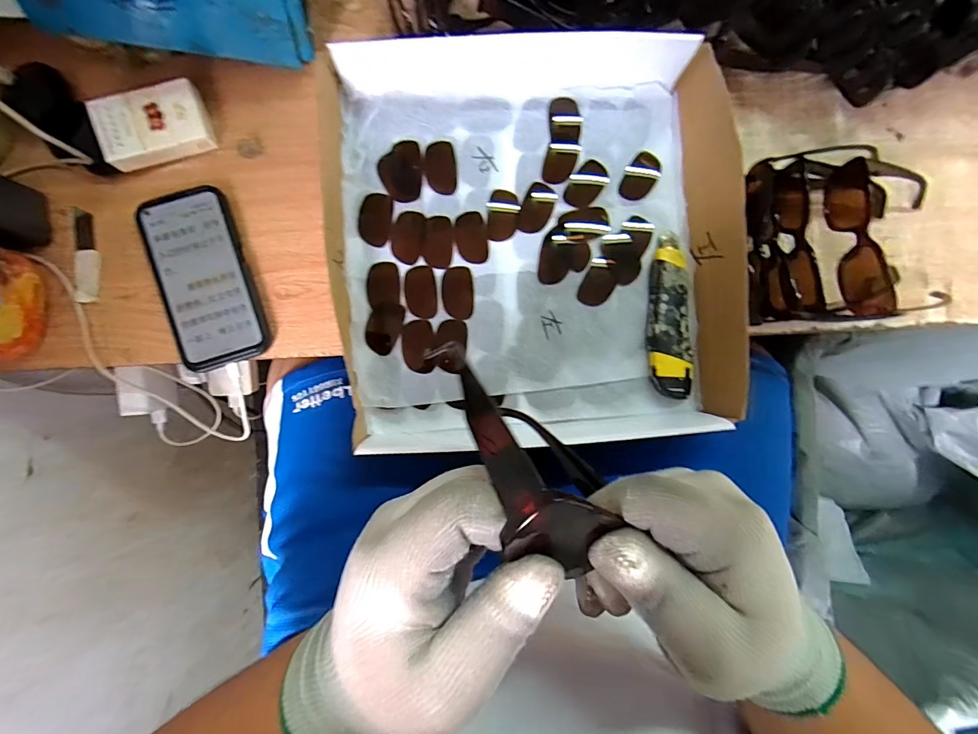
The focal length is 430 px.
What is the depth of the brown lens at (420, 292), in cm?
40.6
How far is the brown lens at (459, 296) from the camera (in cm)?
41.5
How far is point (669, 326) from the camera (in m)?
0.398
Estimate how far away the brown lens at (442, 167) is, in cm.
40.8
